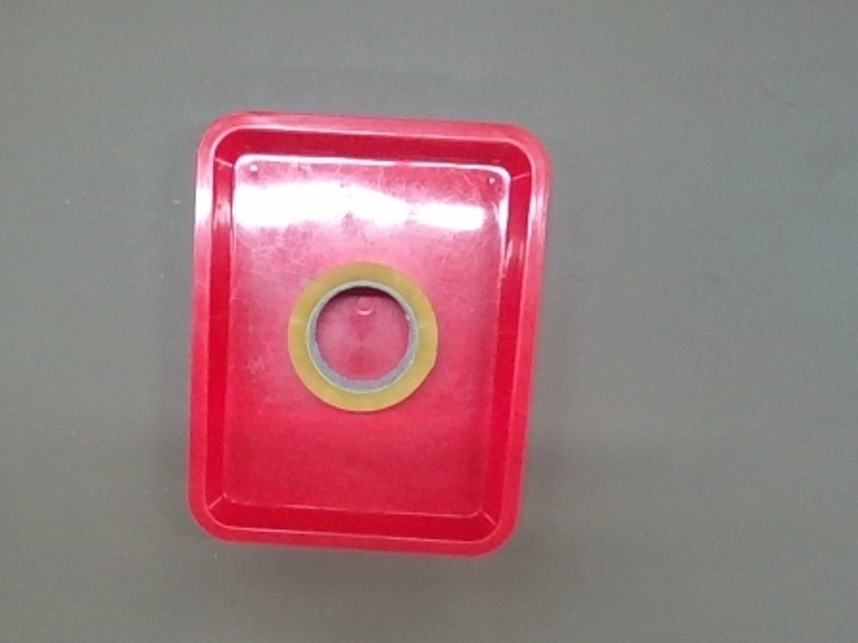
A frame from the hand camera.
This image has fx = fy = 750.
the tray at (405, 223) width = 26.3 cm
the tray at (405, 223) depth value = 58.5 cm
